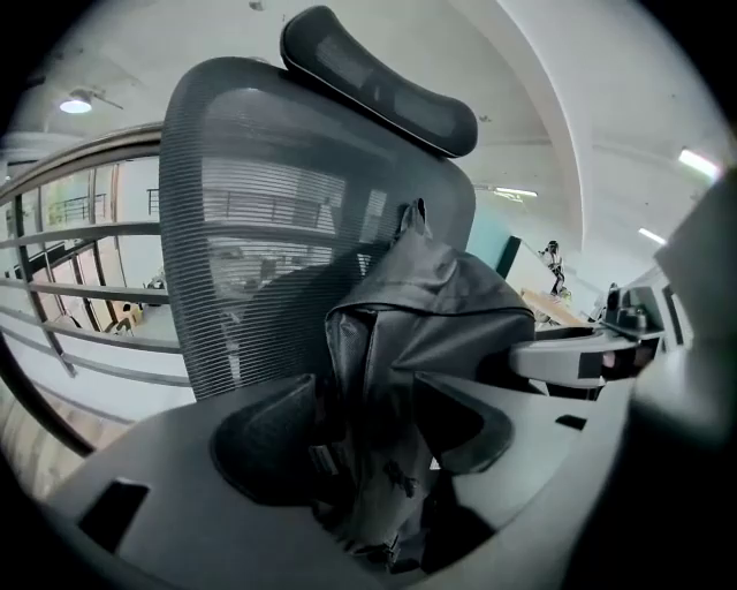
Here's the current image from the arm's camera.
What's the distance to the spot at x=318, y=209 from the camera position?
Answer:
I'd estimate 17.6 centimetres.
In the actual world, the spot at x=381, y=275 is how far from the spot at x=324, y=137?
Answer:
I'd say 18.3 centimetres.
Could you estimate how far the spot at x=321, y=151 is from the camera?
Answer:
16.2 centimetres or so.
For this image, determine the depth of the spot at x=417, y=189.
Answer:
Around 25.3 centimetres.
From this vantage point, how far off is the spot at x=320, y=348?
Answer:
I'd say 20.5 centimetres.
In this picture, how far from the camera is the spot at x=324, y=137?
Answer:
It's roughly 15.9 centimetres from the lens.
